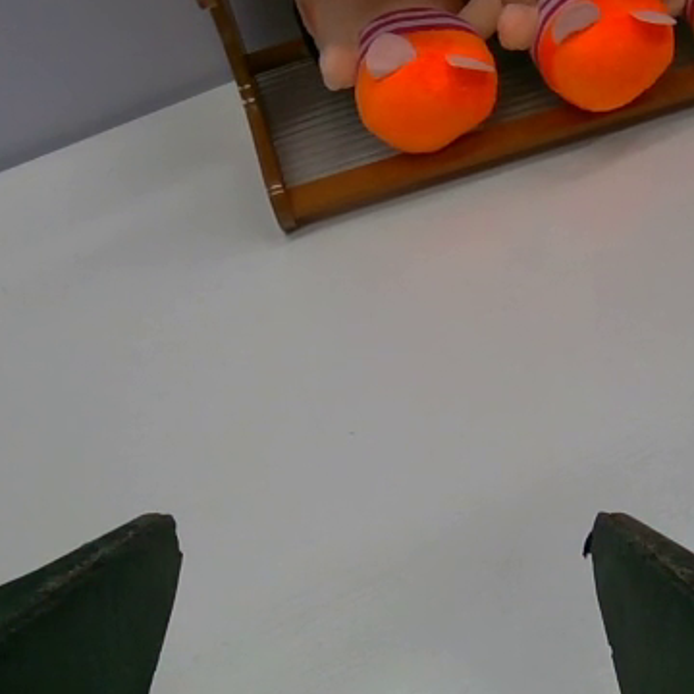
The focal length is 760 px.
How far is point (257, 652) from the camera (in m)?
0.38
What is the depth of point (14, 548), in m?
0.42
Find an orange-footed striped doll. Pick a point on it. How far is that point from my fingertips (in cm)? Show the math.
Where the fingertips would meet: pixel (384, 525), depth: about 14.9 cm
Orange-footed striped doll: pixel (401, 35), depth: about 44.8 cm
Forward = object depth - fingertip depth = 44.8 - 14.9 = 29.9 cm
Right of the fingertips: about -0.1 cm
Down from the fingertips: about -26.0 cm
Distance = sqrt(forward^2 + right^2 + down^2) = sqrt(29.9^2 + (-0.1)^2 + (-26.0)^2) = 39.6 cm
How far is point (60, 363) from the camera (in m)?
0.49
